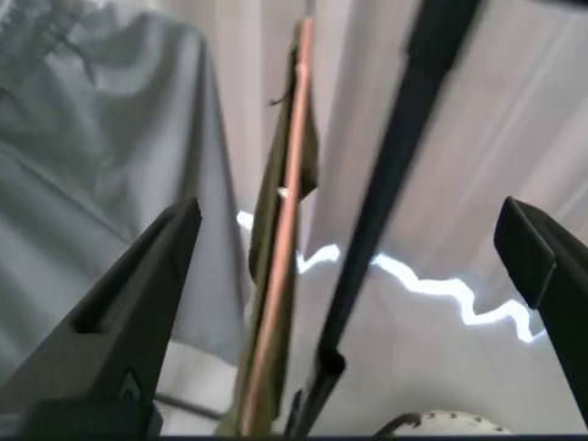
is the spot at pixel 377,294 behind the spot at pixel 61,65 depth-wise Yes
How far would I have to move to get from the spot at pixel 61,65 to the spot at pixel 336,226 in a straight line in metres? 1.028m
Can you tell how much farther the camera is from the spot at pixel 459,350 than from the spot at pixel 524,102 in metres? 0.417m
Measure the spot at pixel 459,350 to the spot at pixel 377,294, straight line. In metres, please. 0.303m
